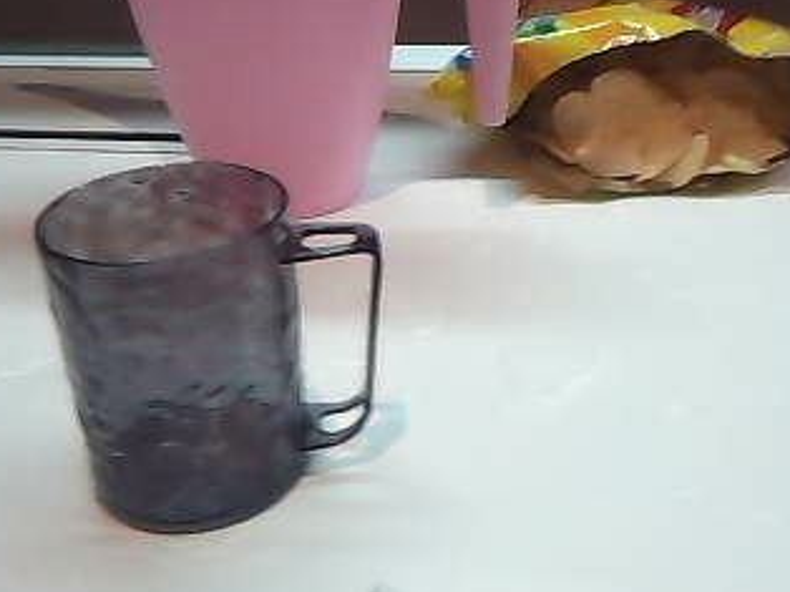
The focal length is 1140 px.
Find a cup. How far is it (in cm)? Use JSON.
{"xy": [167, 263], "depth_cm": 32.2}
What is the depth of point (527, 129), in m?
0.621
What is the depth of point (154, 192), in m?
0.370
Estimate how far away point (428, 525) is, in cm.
36.4
